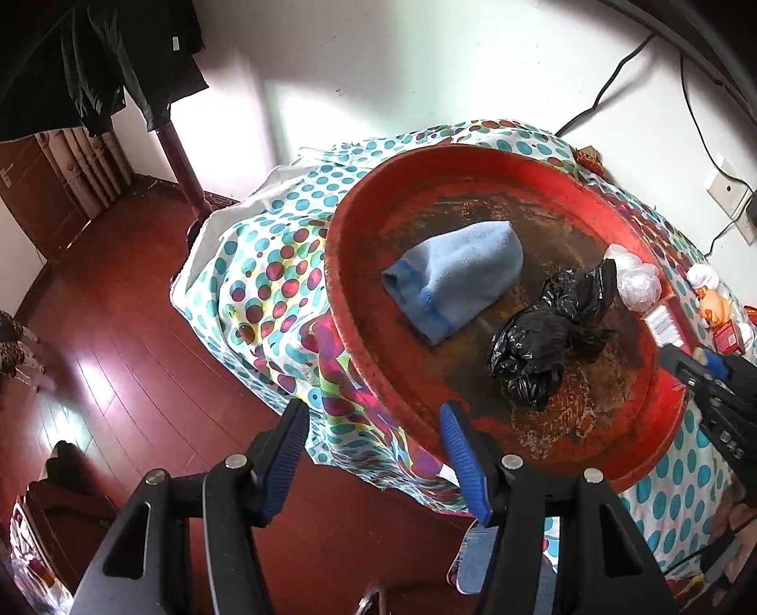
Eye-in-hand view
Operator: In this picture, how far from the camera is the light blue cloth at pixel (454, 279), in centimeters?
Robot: The light blue cloth at pixel (454, 279) sits about 17.4 cm away.
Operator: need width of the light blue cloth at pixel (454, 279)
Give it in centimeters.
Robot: That'd be about 6.0 cm.
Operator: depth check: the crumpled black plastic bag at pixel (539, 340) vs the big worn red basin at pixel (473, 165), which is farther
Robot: The farther one is the big worn red basin.
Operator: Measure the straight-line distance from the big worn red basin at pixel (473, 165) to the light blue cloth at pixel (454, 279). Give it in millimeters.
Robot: Roughly 180 mm.
